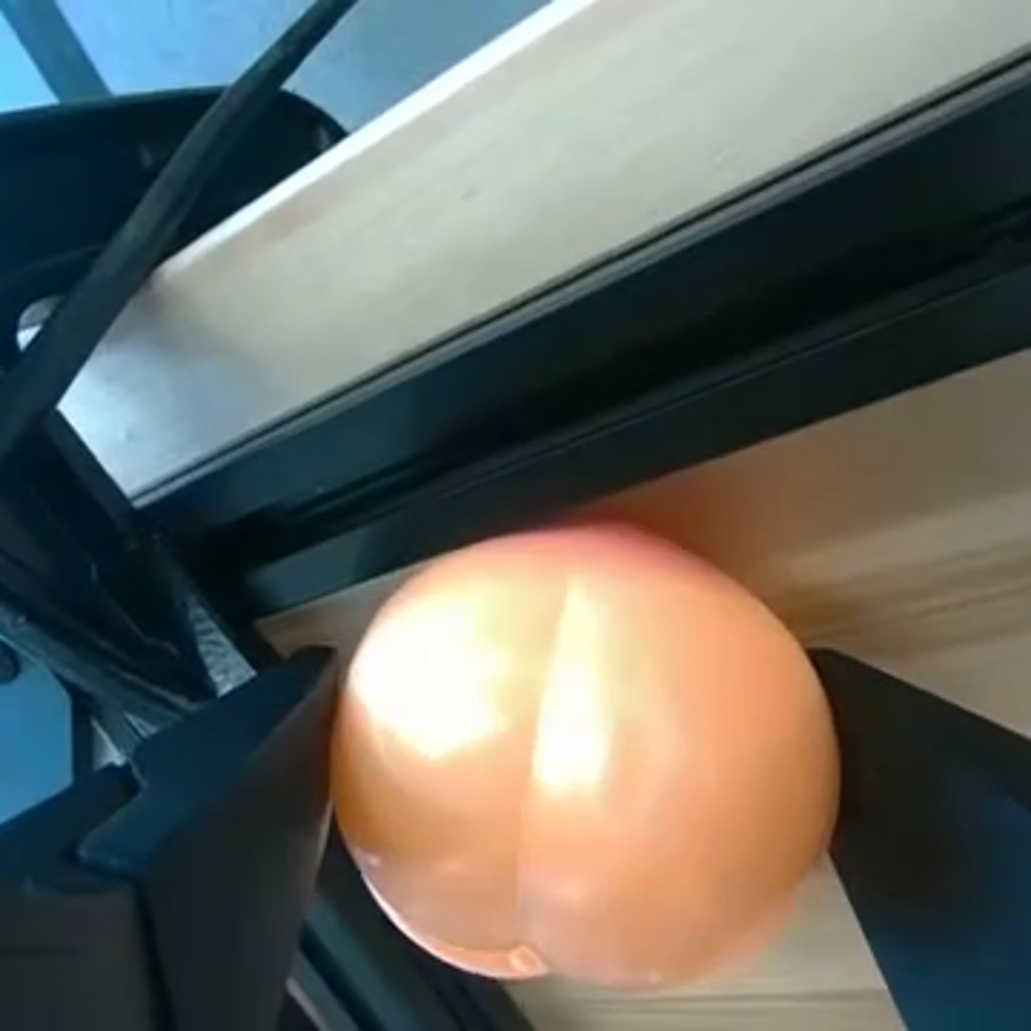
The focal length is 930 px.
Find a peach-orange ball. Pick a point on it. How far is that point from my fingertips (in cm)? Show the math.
Where the fingertips would meet: at (569, 687), depth ≈ 11.0 cm
Peach-orange ball: at (582, 751), depth ≈ 8.6 cm
Forward = object depth - fingertip depth = 8.6 - 11.0 = -2.4 cm
Right of the fingertips ≈ -0.1 cm
Down from the fingertips ≈ 0.2 cm
Distance = √(forward² + right² + down²) = √((-2.4)² + (-0.1)² + 0.2²) = 2.4 cm
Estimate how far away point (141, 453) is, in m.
0.13
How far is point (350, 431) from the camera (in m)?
0.11
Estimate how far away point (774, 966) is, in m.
0.14
